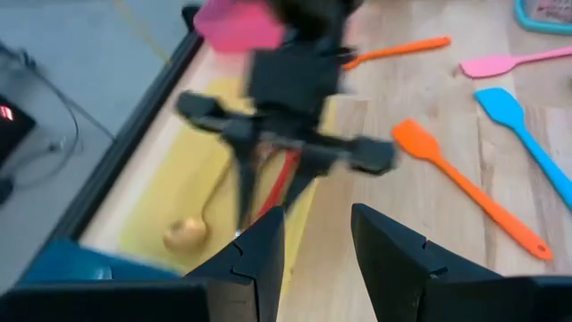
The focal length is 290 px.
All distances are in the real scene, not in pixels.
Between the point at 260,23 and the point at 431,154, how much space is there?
33.5 centimetres

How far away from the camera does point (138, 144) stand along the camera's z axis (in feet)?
1.552

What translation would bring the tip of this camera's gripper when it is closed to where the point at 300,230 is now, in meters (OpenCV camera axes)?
(0.004, 0.058, 0.229)

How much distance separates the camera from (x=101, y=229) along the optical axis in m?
0.399

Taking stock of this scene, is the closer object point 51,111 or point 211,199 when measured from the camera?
point 211,199

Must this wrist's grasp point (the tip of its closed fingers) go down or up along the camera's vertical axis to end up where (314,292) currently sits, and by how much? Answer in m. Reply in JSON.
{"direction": "down", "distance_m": 0.114}

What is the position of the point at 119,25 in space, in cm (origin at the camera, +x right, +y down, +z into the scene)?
(-155.9, -128.0, 264.0)

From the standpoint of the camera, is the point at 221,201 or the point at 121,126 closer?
the point at 221,201

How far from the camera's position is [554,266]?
267 millimetres

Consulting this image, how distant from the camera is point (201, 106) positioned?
0.232 m

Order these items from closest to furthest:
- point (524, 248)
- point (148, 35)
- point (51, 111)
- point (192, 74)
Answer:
point (524, 248) → point (192, 74) → point (51, 111) → point (148, 35)

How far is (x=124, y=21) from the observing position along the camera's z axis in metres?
2.652

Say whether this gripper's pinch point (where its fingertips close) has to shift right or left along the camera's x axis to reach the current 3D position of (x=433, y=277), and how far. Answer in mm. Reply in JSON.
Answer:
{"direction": "right", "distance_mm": 19}

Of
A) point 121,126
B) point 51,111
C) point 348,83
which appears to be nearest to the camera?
point 348,83

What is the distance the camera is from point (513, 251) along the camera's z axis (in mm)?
280

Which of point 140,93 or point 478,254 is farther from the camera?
point 140,93

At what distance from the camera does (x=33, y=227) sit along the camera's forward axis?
1.567m

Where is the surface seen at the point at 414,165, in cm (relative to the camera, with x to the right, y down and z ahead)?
(15.3, 0.2, 35.2)

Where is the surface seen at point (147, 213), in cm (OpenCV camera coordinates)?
(-19.5, 6.7, 39.7)

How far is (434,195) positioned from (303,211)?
0.151m

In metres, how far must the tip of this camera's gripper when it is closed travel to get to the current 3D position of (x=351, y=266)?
0.222

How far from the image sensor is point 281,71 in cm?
19.5

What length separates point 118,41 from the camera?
8.143ft

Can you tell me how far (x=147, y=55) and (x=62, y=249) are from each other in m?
2.320

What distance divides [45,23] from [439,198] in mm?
4090

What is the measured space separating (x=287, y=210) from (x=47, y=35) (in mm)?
3762

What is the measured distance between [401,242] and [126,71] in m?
2.596
